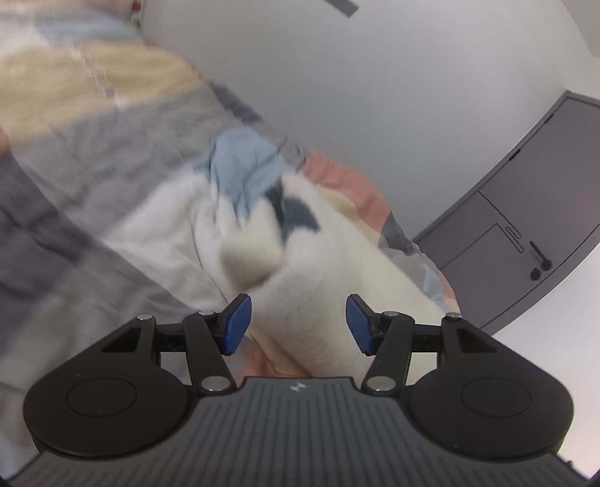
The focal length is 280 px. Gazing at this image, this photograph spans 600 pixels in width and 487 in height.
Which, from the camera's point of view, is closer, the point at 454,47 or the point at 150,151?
the point at 150,151

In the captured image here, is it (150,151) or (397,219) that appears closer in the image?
(150,151)

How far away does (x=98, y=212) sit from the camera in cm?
19.5

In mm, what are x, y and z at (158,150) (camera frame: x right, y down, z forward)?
(-182, -108, 322)

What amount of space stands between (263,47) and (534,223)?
1.731 m

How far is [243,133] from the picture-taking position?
0.515 meters

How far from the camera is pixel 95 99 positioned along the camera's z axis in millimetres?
285

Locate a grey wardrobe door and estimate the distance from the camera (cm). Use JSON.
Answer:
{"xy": [525, 225], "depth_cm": 110.6}

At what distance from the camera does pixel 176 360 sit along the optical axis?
165mm

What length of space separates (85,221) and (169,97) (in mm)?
352

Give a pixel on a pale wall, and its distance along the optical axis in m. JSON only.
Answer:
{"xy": [375, 94], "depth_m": 1.438}

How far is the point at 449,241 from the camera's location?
5.238 feet

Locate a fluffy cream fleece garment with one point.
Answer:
[319,270]

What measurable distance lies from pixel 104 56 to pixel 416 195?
1800 mm

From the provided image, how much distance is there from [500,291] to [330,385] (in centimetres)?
136.3

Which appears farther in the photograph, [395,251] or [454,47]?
[454,47]

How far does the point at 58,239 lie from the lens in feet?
0.491

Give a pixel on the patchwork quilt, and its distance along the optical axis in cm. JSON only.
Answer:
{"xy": [113, 157], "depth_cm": 26.3}

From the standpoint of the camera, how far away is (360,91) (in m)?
1.440

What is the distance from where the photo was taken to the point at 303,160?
620mm

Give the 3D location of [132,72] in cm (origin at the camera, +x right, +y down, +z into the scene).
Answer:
(-30.9, -29.9, 39.1)
